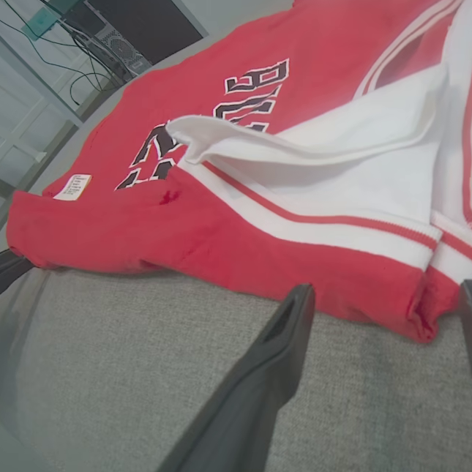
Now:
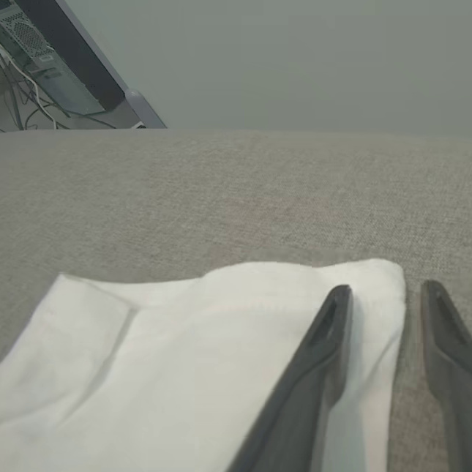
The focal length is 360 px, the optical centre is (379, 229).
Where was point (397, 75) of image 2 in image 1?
out of view
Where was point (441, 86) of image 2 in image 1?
out of view
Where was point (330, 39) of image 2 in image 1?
out of view
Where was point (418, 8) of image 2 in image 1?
out of view
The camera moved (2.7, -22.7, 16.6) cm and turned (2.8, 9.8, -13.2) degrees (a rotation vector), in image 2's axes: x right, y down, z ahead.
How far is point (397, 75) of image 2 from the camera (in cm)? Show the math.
Match in image 1: out of view, so can't triangulate
Depth by eye ≈ 41.2 cm
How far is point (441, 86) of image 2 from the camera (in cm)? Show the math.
Match in image 1: out of view, so can't triangulate
Depth by eye ≈ 40.4 cm
